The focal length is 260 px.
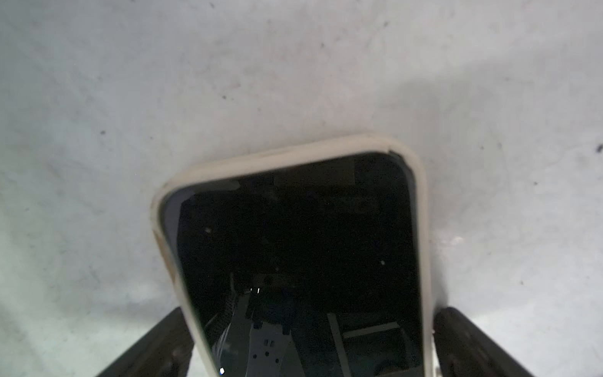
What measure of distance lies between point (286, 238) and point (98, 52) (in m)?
0.07

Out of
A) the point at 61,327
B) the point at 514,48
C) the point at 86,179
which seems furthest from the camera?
the point at 61,327

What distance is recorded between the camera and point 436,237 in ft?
0.28

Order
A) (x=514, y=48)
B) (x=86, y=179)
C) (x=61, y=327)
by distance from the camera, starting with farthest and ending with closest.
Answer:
1. (x=61, y=327)
2. (x=86, y=179)
3. (x=514, y=48)

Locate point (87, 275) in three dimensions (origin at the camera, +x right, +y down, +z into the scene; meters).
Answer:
(-0.075, 0.028, 0.098)

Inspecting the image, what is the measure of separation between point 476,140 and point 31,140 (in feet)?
0.43

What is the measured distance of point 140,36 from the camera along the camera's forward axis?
68 millimetres

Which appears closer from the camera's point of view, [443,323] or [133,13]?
[133,13]

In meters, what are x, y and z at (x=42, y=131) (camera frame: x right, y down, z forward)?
(-0.074, -0.016, 0.079)

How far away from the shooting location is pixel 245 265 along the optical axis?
8.5 centimetres

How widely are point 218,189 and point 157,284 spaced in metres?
0.05

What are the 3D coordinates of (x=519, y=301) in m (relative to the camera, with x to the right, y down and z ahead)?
(0.081, 0.039, 0.092)

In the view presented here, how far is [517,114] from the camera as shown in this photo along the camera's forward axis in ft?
0.23

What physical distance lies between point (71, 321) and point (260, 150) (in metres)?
0.10

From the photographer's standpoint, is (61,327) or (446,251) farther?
(61,327)

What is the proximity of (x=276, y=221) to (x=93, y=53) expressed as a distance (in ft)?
0.21

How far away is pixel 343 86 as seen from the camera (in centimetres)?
6.9

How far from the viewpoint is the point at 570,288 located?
3.49 inches

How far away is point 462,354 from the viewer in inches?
3.19

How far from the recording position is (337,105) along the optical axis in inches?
2.79

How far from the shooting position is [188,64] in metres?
0.07

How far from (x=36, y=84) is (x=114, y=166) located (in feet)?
0.09

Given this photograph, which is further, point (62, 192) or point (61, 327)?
point (61, 327)
